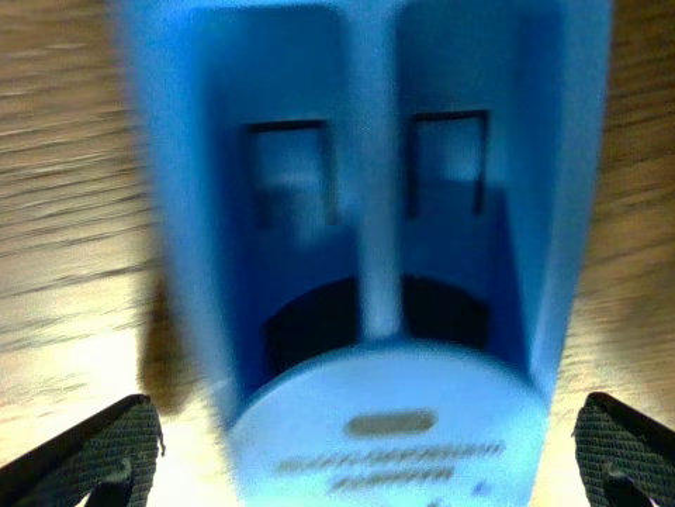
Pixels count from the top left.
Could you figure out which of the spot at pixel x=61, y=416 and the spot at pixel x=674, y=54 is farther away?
the spot at pixel x=61, y=416

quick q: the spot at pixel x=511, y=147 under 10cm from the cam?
yes

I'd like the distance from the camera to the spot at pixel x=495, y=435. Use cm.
6.9cm

